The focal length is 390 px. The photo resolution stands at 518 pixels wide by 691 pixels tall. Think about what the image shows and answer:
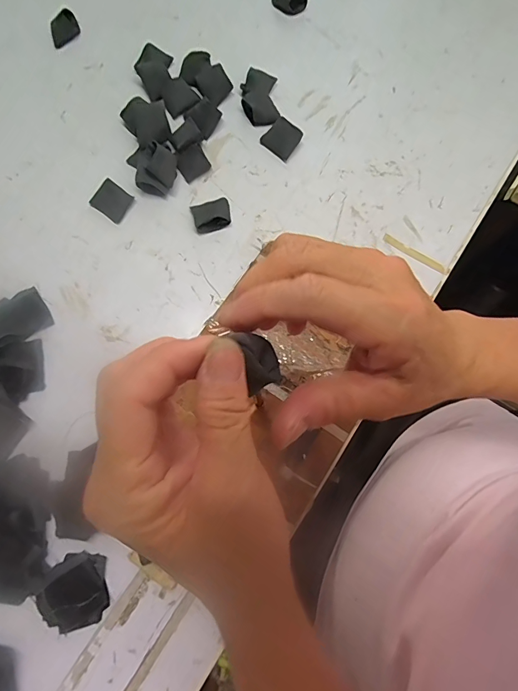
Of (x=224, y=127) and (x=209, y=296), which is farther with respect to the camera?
(x=224, y=127)

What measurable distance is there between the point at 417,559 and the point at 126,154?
50.7 cm

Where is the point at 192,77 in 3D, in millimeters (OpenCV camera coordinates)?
(-83, -331, 478)

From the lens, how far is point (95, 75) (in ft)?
1.62

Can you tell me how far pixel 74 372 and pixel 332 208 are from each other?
0.33 m

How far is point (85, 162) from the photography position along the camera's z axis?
0.46 m

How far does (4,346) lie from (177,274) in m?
0.19

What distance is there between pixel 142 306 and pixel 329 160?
0.28m

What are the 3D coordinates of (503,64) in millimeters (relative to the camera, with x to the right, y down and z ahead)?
(312, -358, 493)

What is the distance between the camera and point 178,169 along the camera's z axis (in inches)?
17.82

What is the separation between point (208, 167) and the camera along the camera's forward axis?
459 millimetres

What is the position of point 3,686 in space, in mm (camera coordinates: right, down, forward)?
(-214, 286, 325)

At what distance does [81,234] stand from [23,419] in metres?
0.21

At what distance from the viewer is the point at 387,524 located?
0.34 m

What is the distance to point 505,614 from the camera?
20.4cm

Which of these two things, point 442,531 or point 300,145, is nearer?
point 442,531

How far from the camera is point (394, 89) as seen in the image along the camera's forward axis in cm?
48.5

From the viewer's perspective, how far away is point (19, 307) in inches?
15.82

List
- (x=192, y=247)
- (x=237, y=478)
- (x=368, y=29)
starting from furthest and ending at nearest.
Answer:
(x=368, y=29) → (x=192, y=247) → (x=237, y=478)

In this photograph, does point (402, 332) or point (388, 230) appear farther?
point (388, 230)

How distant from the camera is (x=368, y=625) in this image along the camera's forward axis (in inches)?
11.78

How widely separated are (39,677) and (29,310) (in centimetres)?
33.3

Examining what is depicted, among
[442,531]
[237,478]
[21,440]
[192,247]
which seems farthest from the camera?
[192,247]
